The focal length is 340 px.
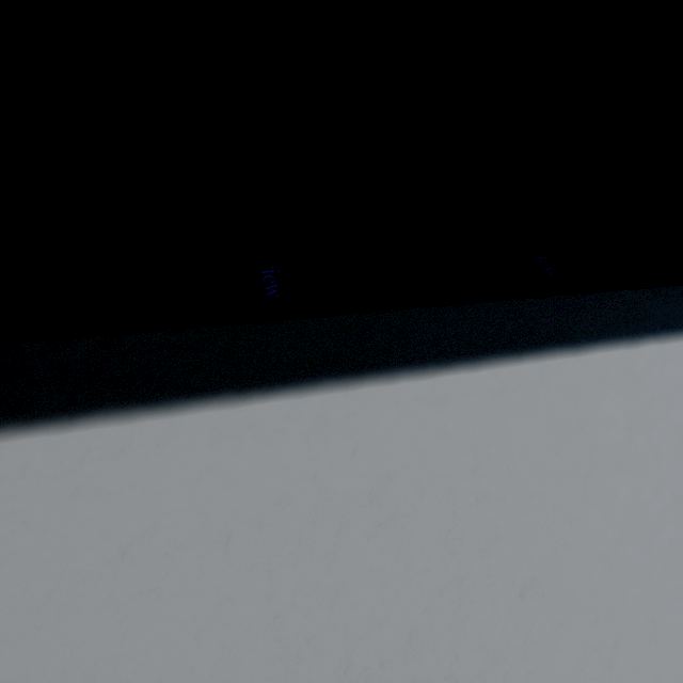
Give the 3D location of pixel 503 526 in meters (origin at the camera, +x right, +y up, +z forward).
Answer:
(0.93, -1.07, 1.97)

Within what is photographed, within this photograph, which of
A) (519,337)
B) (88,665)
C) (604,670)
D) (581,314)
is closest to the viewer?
(88,665)

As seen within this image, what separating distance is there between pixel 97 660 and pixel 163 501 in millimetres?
612

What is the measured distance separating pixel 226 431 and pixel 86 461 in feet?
2.29

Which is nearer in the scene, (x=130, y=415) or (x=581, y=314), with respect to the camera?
(x=130, y=415)

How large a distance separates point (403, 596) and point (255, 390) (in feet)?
4.47

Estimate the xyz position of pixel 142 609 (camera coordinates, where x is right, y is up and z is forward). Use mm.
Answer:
(-884, -1193, 1518)

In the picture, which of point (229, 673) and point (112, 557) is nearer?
point (229, 673)

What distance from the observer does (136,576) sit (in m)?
1.57

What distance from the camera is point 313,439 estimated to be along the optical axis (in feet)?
6.68

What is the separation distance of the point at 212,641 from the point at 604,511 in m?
2.30

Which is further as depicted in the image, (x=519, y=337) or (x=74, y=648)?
(x=519, y=337)

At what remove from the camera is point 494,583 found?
182cm

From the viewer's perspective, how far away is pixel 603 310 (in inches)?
121

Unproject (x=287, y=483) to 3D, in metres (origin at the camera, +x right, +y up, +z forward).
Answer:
(-0.30, -0.79, 1.89)

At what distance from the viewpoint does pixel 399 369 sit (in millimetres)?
2389

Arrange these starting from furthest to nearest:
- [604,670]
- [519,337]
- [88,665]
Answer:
[519,337] → [604,670] → [88,665]

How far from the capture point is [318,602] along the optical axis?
5.40 ft

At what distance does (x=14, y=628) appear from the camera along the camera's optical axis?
143cm

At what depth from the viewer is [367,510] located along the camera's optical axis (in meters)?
1.90

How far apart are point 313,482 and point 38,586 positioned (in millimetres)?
1275

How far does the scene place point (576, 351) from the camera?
277 centimetres

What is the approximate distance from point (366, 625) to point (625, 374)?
2.67 metres
